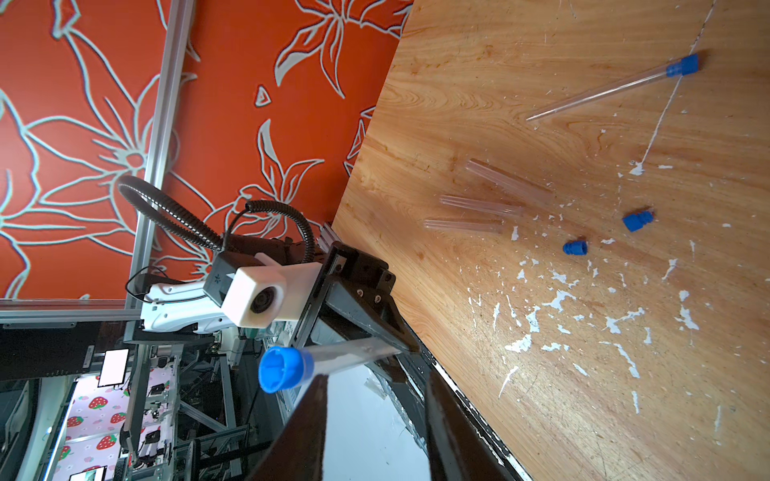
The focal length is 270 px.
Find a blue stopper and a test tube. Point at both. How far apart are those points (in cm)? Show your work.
Blue stopper: at (576, 247), depth ≈ 31.2 cm
Test tube: at (482, 206), depth ≈ 42.6 cm
Difference across the image ≈ 8.5 cm
Depth difference = 42.6 − 31.2 = 11.4 cm
Total distance = √(difference across the image² + depth difference²) = √(8.5² + 11.4²) = 14.2 cm
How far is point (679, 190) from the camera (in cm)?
26.6
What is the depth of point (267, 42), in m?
0.58
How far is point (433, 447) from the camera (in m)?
0.08
